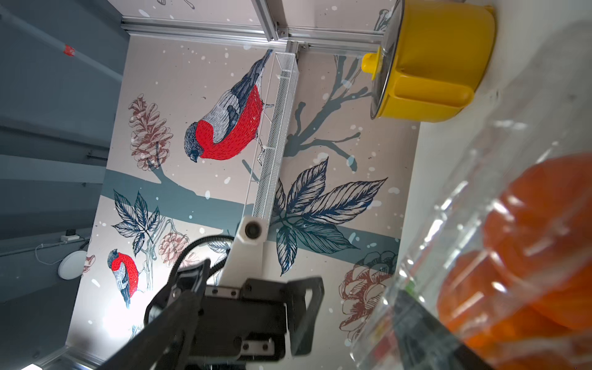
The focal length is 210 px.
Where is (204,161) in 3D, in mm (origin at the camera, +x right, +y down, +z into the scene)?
(-281, -63, 652)

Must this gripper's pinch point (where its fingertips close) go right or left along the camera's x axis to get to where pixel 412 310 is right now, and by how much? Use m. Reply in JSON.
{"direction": "right", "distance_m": 0.045}

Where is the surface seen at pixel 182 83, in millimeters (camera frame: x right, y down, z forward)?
(-363, -302, 675)

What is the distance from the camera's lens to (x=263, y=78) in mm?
623

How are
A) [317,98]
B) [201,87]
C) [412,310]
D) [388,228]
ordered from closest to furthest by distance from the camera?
[412,310] → [388,228] → [317,98] → [201,87]

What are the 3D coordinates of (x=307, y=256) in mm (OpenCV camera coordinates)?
(37, 190, 580)

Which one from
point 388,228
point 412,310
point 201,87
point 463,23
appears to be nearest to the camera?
point 412,310

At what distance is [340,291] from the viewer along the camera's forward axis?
558 millimetres

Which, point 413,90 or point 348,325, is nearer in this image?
point 413,90

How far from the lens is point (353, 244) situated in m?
0.56

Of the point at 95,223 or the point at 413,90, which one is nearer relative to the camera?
the point at 413,90

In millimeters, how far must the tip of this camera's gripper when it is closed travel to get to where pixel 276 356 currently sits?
160

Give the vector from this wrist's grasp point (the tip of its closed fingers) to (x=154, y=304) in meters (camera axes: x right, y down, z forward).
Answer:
(-0.170, 0.087, 0.156)

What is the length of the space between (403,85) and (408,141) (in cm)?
31.5

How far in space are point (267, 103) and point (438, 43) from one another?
44.3 cm

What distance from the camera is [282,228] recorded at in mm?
596

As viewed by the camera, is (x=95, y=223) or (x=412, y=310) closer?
(x=412, y=310)

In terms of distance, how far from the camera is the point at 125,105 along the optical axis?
70.9 cm

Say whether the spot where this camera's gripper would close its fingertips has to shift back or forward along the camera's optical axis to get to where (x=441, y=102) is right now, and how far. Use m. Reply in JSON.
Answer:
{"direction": "forward", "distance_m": 0.166}

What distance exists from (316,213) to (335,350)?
13.43 inches

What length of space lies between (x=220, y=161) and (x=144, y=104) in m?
0.34

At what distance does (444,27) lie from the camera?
10.50 inches

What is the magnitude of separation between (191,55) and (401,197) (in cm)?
75.5

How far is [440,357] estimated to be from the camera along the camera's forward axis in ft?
0.21

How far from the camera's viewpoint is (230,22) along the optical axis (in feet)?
2.00

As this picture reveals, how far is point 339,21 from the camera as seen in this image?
52.9cm

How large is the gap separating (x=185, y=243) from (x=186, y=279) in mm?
526
